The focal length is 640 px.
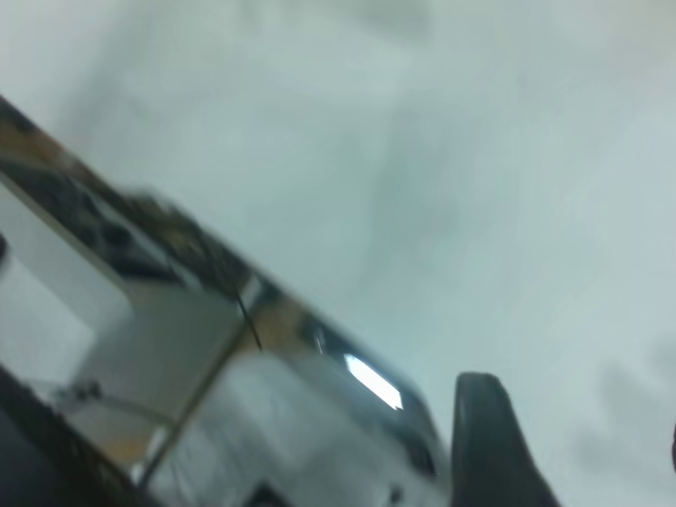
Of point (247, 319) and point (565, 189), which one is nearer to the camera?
point (565, 189)

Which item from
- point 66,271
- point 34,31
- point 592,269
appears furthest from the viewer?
point 34,31

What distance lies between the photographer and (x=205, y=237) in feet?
1.884

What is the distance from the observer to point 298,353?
0.515 meters

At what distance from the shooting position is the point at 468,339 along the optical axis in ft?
1.556

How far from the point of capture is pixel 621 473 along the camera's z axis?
42.0 cm

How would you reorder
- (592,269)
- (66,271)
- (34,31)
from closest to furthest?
(592,269), (66,271), (34,31)

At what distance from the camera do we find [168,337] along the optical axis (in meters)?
0.567

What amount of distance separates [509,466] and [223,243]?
0.494 metres

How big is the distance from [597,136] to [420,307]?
6.90 inches

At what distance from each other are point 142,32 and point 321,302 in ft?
1.089

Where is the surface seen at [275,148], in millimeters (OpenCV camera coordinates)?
(-50, -98, 566)

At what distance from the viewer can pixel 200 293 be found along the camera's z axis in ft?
1.842

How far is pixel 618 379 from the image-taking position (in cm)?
42.9

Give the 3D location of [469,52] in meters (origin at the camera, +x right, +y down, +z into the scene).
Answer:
(0.108, -0.162, 0.508)

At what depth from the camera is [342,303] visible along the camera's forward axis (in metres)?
0.521

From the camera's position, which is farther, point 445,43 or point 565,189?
point 445,43

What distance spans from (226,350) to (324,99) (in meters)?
0.230

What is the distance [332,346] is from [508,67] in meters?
0.256

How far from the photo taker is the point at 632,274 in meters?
0.434

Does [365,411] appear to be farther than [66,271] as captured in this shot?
No

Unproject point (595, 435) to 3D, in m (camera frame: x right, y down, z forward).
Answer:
(0.174, 0.117, 0.430)

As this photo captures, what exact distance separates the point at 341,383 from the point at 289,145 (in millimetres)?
210
